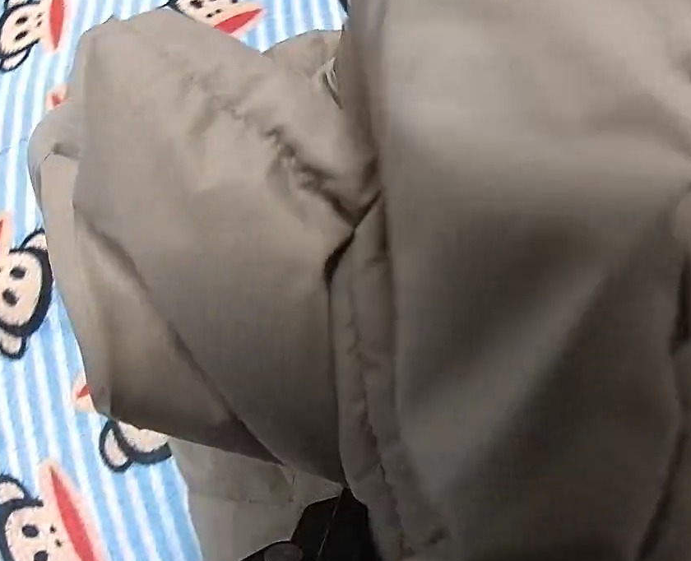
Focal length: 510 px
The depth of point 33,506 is 24 centimeters.
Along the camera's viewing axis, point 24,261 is 28 centimeters out.
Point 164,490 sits 27 centimeters from the camera.
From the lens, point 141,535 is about 26 centimeters away.
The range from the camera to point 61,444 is 26 centimeters.
